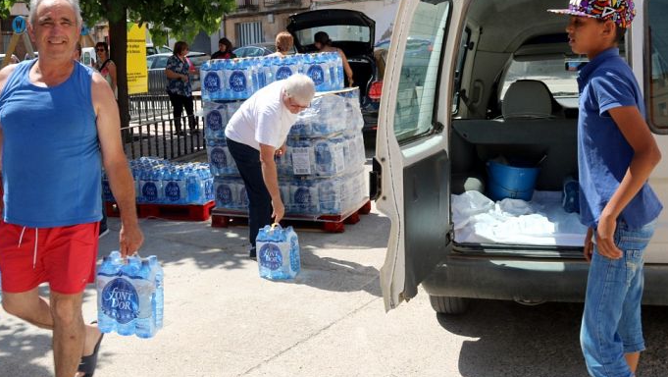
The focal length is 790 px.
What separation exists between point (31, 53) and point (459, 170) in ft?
13.4

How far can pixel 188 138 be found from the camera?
14330 millimetres

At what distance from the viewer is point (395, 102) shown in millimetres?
3667

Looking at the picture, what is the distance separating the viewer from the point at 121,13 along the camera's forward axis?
1128 centimetres

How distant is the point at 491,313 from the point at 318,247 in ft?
7.18

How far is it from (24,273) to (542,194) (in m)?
3.72

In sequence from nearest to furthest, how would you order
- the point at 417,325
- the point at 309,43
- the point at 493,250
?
the point at 493,250 < the point at 417,325 < the point at 309,43

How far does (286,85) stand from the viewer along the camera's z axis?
5.89 m

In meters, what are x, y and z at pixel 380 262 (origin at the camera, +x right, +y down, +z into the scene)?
(0.38, 0.61, 6.54)

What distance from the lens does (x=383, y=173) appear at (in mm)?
3611

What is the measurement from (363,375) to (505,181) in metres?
2.07

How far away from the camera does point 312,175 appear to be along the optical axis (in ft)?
24.2

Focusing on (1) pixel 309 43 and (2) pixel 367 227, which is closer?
(2) pixel 367 227

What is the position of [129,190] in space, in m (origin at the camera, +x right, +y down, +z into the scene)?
(-0.95, 0.01, 3.63)

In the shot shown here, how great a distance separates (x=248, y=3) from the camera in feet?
141

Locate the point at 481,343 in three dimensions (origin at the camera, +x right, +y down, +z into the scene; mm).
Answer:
(870, 915, 4728)

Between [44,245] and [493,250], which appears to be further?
[493,250]

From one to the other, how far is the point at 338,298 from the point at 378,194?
7.02 feet

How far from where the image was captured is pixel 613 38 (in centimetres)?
324

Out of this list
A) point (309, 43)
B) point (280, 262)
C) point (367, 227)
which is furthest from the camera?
point (309, 43)

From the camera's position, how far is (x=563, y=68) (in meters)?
7.08

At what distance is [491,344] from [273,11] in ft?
127

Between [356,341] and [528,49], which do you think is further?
[528,49]
